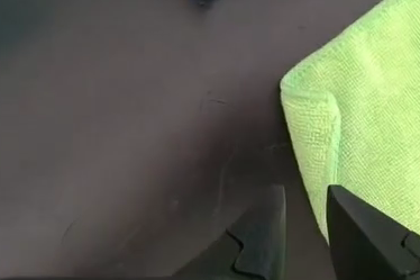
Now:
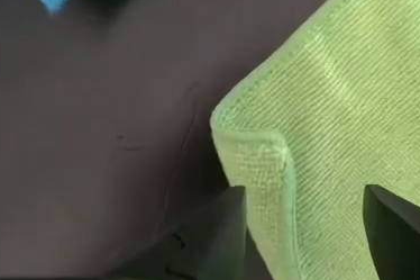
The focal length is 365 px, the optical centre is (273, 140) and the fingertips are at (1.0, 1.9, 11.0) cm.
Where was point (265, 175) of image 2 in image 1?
[320, 123]
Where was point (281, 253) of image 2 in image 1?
[323, 182]
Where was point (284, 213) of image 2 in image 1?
[331, 151]
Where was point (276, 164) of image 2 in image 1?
[330, 116]
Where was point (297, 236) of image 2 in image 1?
[336, 172]
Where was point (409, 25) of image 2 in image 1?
out of view
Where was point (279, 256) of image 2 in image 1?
[321, 184]
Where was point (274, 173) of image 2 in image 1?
[327, 122]
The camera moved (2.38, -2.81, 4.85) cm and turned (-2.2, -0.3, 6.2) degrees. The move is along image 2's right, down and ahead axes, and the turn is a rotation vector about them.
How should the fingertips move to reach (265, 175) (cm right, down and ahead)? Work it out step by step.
In image 1: (320, 123)
Lens distortion: small
With the camera's turn undone = (320, 123) rotated by (2.2, 0.3, -6.2) degrees = (319, 104)
Shift in y = 104 - 175 = -71 px
Pixels from centre = 104 - 140 = -36 px
Depth = (focal length * move down - pixels from centre * move ahead) / shift = (365 * (-2.81) - (-36) * 4.85) / (-71) = (-1025.65 - (-174.6)) / (-71) = -851.05 / (-71) = 12.0 cm
Right of the camera = (x - centre x) * depth / focal length = (265 - 273) * 12.0 / 365 = -0.3 cm
Down from the camera = (y - centre y) * depth / focal length = (175 - 140) * 12.0 / 365 = 1.2 cm
Offset = (right, down, depth) - fingertips = (-0.3, 1.2, 12.0) - (1.0, 1.9, 11.0) = (-1.3, -0.7, 1.0) cm
Between the fingers? maybe
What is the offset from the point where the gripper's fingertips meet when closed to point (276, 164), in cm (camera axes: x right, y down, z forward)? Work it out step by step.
In image 1: (330, 116)
Lens distortion: small
With the camera's turn undone = (330, 116) rotated by (2.2, 0.3, -6.2) degrees = (328, 96)
Shift in y = 96 - 164 = -68 px
Pixels from centre = 96 - 140 = -44 px
Depth = (focal length * move down - pixels from centre * move ahead) / shift = (365 * (-2.81) - (-44) * 4.85) / (-68) = (-1025.65 - (-213.4)) / (-68) = -812.25 / (-68) = 11.9 cm
Right of the camera = (x - centre x) * depth / focal length = (276 - 273) * 11.9 / 365 = 0.1 cm
Down from the camera = (y - centre y) * depth / focal length = (164 - 140) * 11.9 / 365 = 0.8 cm
Offset = (right, down, depth) - fingertips = (0.1, 0.8, 11.9) - (1.0, 1.9, 11.0) = (-0.9, -1.1, 0.9) cm
Between the fingers? maybe
